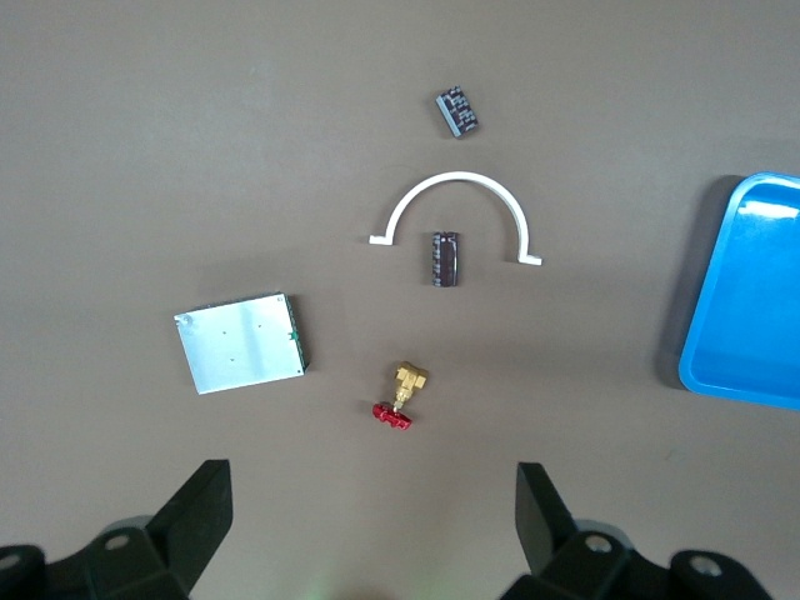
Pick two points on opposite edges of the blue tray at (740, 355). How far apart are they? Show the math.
Actual size ≈ 25.5 cm
Opposite edges: (739, 185), (739, 399)
Size in pixels = 399 - 185 = 214 px
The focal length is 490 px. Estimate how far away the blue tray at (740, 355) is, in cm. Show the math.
Distance = focal length · actual size / size in pixels = 490 · 25.5 / 214 = 58.4 cm
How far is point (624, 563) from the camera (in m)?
0.099
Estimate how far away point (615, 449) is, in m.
0.629
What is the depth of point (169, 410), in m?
0.610
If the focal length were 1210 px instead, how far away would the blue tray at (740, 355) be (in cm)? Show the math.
Distance = focal length · actual size / size in pixels = 1210 · 25.5 / 214 = 144.2 cm
